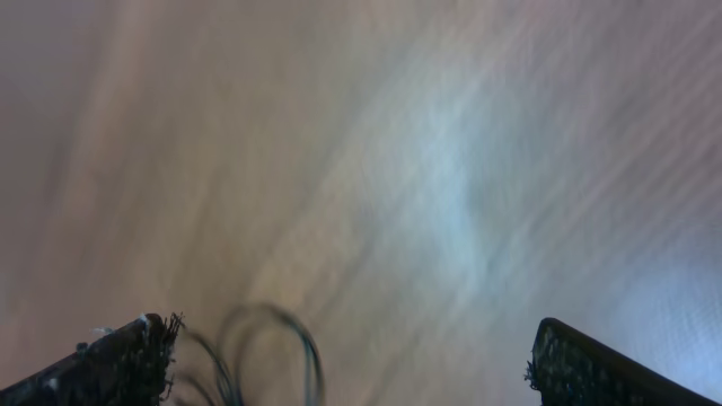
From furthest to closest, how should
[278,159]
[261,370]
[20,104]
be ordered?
[20,104], [261,370], [278,159]

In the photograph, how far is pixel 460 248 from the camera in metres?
0.316

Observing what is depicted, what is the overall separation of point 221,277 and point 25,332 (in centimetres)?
48.5

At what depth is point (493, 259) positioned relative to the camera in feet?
1.004

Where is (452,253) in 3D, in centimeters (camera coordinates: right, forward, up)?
(8.3, 31.9, -4.5)

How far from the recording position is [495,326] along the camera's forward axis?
0.310m

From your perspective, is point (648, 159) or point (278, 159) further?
point (278, 159)

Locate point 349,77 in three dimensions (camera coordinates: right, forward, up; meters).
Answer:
(-0.008, 0.343, 0.116)

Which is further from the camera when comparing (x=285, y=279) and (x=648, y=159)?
(x=285, y=279)

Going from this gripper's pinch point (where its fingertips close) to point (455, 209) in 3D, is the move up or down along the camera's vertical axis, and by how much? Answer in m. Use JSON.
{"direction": "up", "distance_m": 0.028}

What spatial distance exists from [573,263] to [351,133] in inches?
8.52

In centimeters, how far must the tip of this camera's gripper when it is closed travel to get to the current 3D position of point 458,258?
24.0

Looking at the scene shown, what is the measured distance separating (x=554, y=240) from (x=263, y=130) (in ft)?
0.964

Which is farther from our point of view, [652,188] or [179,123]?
[179,123]

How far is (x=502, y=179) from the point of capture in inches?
11.69

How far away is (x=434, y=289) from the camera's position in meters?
0.329

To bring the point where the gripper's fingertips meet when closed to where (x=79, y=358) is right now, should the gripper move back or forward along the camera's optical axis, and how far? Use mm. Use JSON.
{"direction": "back", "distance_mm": 27}

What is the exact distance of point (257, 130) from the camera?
391 millimetres

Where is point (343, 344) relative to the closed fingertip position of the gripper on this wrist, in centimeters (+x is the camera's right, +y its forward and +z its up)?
(-1.4, 27.8, -11.2)

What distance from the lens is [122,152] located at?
1.590 feet

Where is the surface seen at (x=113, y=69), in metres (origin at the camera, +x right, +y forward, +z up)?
(-0.321, 0.476, 0.173)

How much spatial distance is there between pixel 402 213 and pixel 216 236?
0.230 metres

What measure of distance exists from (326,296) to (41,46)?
0.460 m

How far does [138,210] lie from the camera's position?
1.581ft

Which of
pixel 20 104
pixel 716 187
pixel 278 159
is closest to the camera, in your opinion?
pixel 716 187

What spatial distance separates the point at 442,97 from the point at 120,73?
0.422 meters

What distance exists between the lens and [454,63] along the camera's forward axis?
0.996 feet
